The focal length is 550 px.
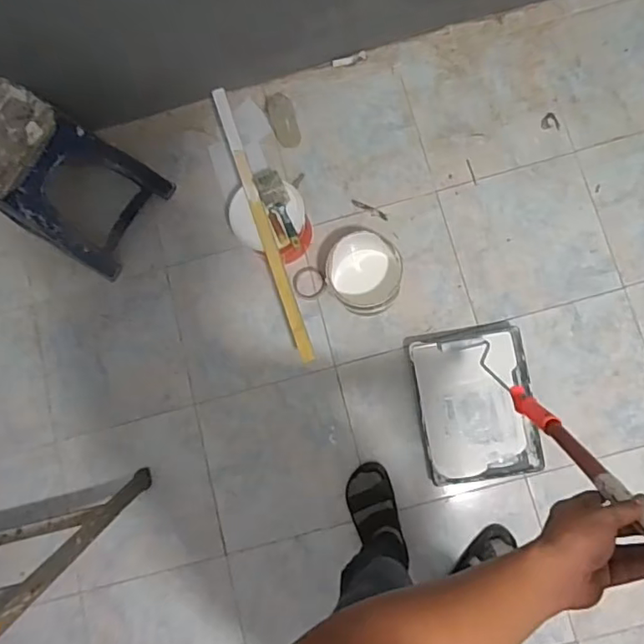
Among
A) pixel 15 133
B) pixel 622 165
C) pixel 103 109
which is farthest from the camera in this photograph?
pixel 622 165

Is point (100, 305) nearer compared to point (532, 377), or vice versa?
point (532, 377)

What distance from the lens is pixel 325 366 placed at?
4.677 feet

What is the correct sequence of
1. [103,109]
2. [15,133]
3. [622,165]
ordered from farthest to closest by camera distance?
[622,165], [103,109], [15,133]

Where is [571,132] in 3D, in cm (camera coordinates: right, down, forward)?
(67.1, -50.9, 144.2)

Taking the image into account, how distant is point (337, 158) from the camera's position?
4.962 ft

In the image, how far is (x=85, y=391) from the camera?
4.906 ft

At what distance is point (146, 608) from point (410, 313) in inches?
38.00

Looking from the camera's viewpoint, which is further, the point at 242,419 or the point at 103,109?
the point at 242,419

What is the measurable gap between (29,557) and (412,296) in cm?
117.2

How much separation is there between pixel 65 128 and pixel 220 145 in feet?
1.466

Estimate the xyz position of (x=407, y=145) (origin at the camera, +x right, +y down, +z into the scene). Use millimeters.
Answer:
(232, -477, 1473)

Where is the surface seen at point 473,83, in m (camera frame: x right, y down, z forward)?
(0.421, -0.662, 1.501)

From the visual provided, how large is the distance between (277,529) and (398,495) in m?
0.312

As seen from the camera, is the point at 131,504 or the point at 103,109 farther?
the point at 131,504

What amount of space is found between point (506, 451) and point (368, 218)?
0.690 m

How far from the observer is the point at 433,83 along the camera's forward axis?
1506 millimetres

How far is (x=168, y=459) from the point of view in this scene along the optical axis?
1.444m

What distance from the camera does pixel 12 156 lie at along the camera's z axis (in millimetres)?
1101

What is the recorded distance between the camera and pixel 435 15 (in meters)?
1.394

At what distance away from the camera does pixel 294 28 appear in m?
1.374

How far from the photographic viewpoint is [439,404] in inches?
53.39

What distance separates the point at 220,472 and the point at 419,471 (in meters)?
0.505
